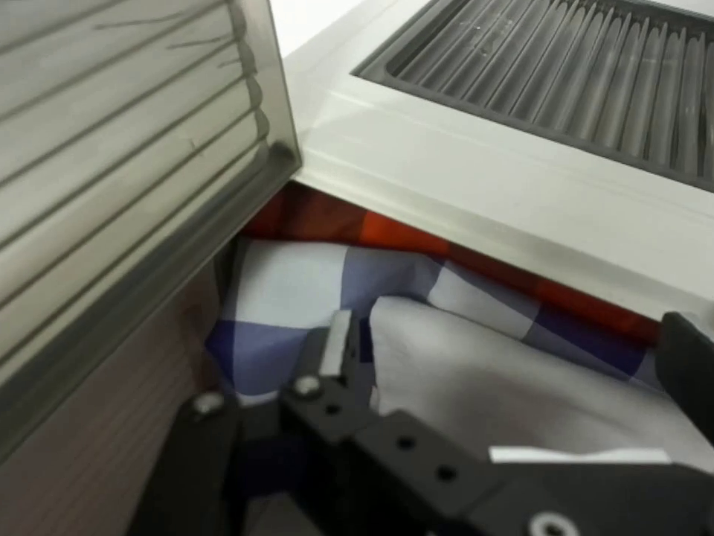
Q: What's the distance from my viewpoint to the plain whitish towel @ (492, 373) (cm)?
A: 23.5
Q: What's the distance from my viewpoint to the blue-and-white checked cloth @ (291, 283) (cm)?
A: 25.4
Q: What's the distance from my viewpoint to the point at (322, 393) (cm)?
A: 11.4
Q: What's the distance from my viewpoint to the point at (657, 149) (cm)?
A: 24.3
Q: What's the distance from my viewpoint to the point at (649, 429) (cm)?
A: 21.2
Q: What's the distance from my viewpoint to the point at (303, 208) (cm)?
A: 26.1
